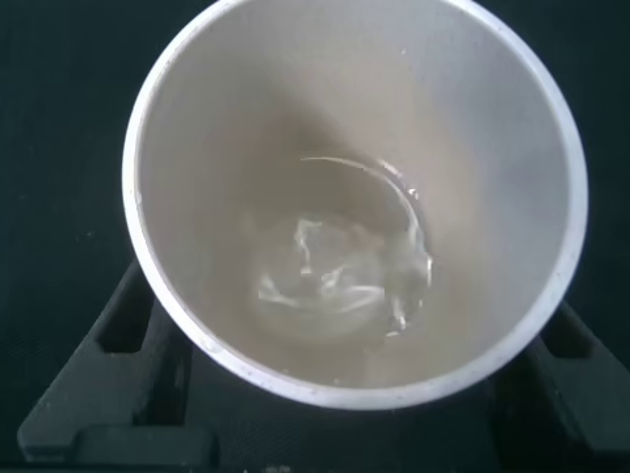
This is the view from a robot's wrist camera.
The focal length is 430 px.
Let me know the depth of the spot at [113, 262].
17.8 cm from the camera.
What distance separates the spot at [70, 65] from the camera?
About 19.9 cm from the camera.
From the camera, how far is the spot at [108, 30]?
Depth: 20.5 cm.
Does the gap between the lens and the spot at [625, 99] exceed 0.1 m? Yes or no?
Yes
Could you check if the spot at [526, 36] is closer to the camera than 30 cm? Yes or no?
Yes
